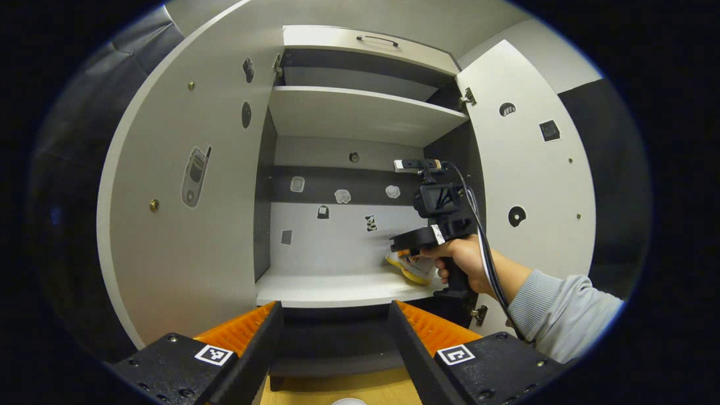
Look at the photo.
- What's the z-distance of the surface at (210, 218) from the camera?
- 144 mm
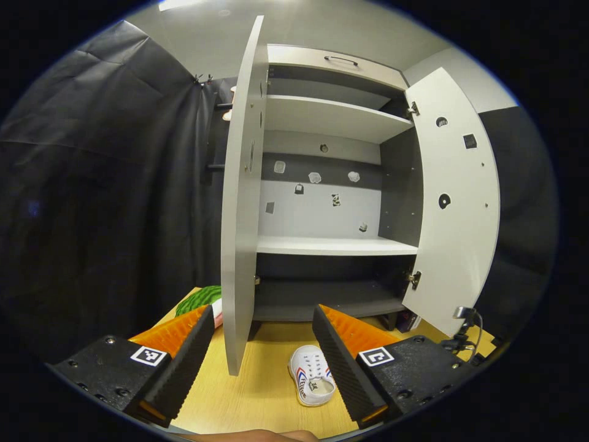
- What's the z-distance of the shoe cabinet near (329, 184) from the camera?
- 696 mm
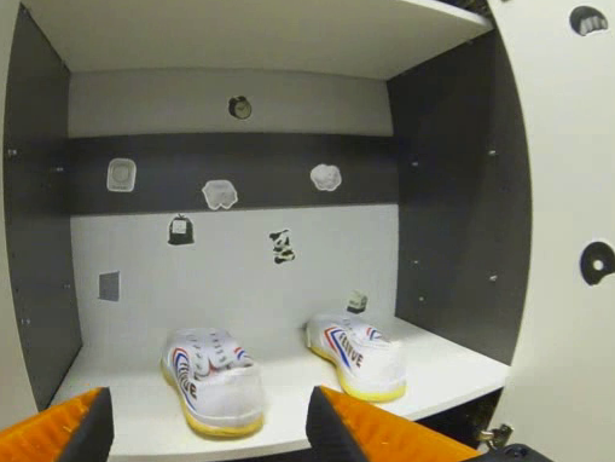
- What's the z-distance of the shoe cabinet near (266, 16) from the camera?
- 335 mm
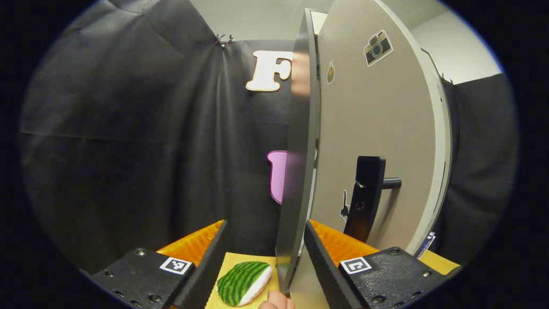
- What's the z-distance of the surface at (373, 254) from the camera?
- 66 mm
